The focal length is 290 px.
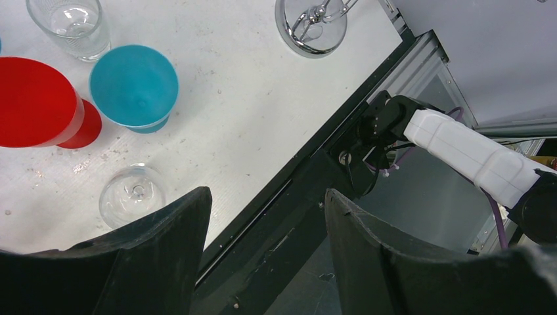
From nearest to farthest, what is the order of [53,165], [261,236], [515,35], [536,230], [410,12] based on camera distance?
[536,230]
[53,165]
[261,236]
[515,35]
[410,12]

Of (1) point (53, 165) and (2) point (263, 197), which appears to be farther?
(2) point (263, 197)

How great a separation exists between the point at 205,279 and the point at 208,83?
1.086 feet

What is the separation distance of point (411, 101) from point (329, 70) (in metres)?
0.17

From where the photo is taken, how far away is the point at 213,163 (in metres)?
0.48

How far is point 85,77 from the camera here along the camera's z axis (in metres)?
0.41

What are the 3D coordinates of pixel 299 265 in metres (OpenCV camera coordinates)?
(0.043, 0.201, 0.547)

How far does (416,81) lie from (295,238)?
458mm

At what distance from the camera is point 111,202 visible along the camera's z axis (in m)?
0.42

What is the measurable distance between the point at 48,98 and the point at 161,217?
24.5 cm

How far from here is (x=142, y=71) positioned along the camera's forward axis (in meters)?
0.30

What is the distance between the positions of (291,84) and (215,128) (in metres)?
0.17

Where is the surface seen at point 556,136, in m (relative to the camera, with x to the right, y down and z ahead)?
(0.585, -0.051, 0.588)

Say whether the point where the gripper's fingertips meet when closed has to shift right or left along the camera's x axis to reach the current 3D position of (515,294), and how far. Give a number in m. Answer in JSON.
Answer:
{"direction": "right", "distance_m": 0.034}

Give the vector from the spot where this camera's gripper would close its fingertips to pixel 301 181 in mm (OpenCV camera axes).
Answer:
(52, 22, 397)

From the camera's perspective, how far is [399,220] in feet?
2.13

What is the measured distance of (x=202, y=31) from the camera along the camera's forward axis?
467mm

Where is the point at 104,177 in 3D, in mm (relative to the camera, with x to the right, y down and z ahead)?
(-256, 24, 419)

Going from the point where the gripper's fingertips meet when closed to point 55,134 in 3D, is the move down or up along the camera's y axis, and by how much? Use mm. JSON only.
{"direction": "up", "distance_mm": 41}

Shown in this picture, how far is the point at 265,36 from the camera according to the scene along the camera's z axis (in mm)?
510

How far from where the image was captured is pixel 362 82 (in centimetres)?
59.8

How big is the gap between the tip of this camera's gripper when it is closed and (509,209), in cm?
31.4

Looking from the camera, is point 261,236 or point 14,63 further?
point 261,236

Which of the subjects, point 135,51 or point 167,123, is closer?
point 135,51

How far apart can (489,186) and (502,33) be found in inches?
16.58

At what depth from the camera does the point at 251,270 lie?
1.673 feet

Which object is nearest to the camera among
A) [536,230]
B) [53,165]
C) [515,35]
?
[536,230]
